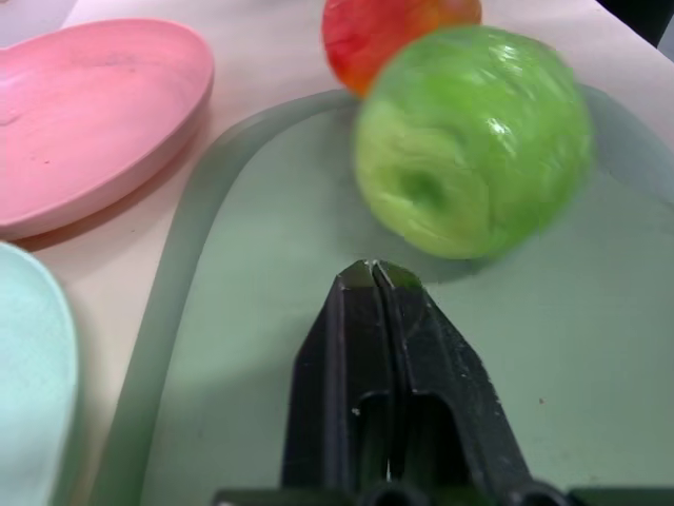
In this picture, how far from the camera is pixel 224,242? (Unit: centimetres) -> 16.7 centimetres
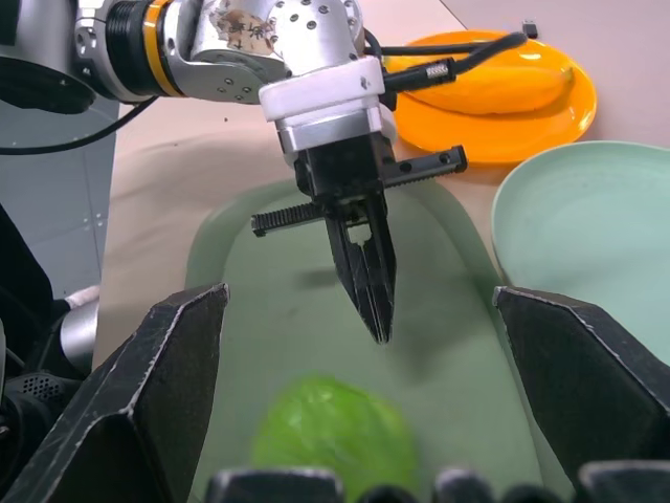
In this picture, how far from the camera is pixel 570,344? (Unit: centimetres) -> 7.4 centimetres
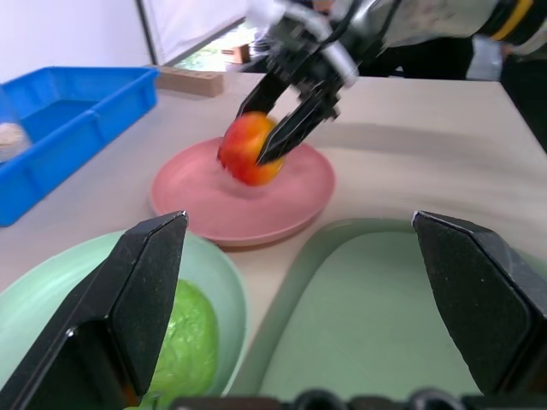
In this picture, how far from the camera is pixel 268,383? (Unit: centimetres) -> 20.3 centimetres
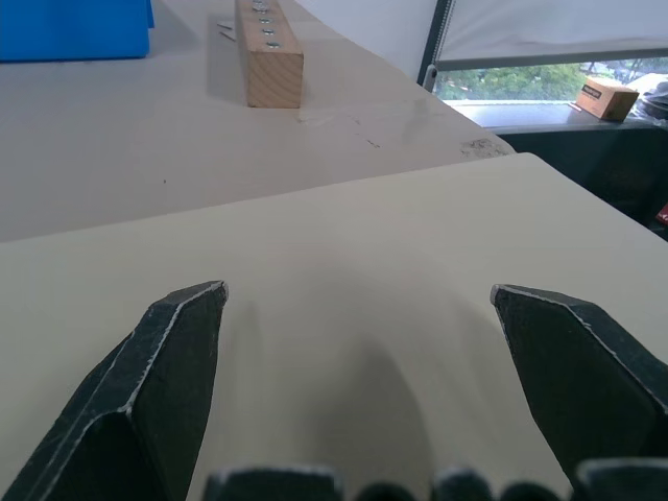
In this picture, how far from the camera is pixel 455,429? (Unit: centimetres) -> 10.3 centimetres
